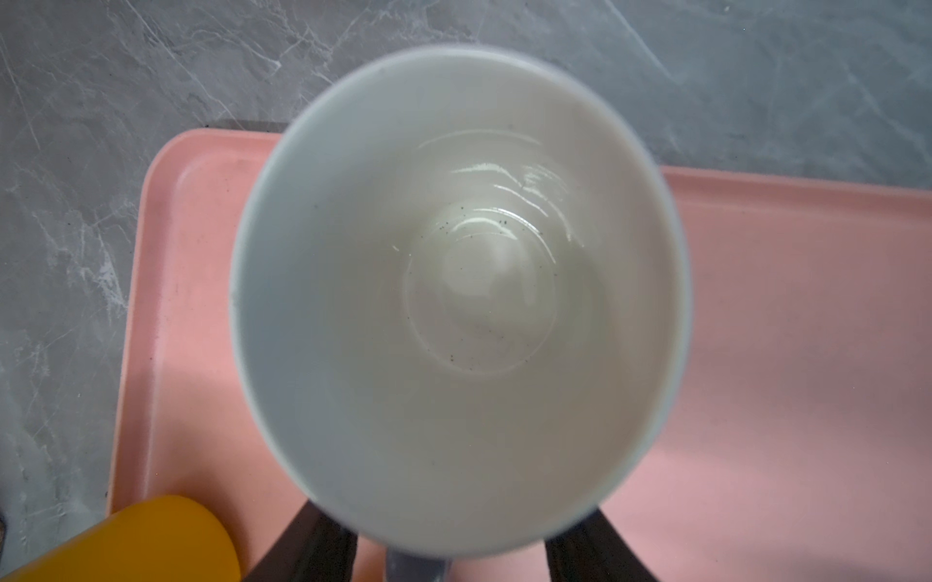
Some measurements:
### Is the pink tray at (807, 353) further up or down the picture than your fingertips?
up

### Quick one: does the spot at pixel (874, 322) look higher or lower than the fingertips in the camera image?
higher

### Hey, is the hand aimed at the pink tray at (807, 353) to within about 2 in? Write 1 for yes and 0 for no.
0

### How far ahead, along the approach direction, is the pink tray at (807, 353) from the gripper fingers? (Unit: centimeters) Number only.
3.4

